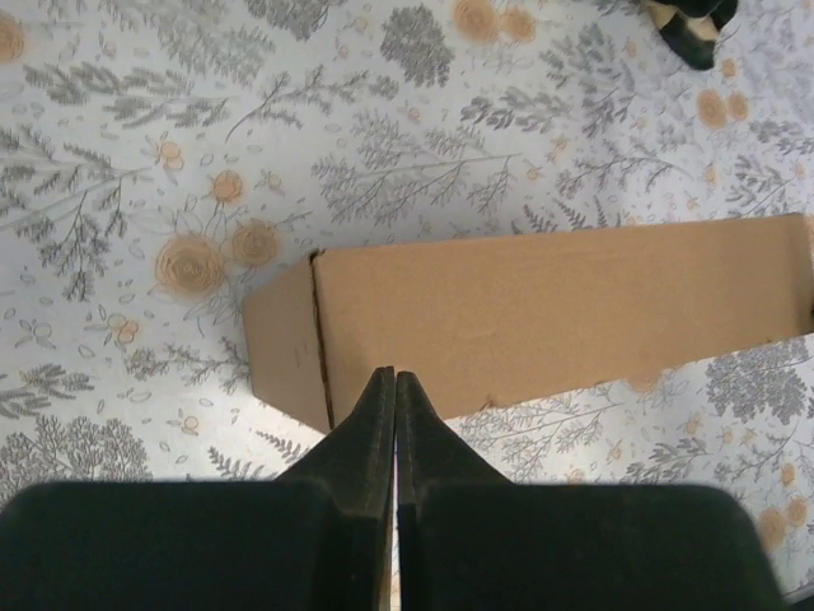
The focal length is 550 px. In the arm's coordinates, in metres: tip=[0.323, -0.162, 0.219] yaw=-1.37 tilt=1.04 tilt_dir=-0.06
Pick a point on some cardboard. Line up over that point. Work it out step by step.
Cardboard: at (522, 317)
Going straight down, the gripper lands at: (267, 374)
Error right in the picture ≈ 0.060 m
Error up in the picture ≈ 0.023 m
Picture right, in the arm's axes = (cos(yaw), sin(yaw)) = (cos(-1.37), sin(-1.37)) = (0.199, -0.980)
Picture up, in the arm's axes = (-sin(yaw), cos(yaw)) = (0.980, 0.199)
Move = error right * picture right + error up * picture up = 0.060 * (0.199, -0.980) + 0.023 * (0.980, 0.199) = (0.034, -0.054) m
Target = tip + move = (0.323, -0.162) + (0.034, -0.054) = (0.357, -0.216) m
Length of the move = sqrt(0.034^2 + (-0.054)^2) = 0.064 m
Already lined up (within 0.02 m)? 0.064 >= 0.02, so no
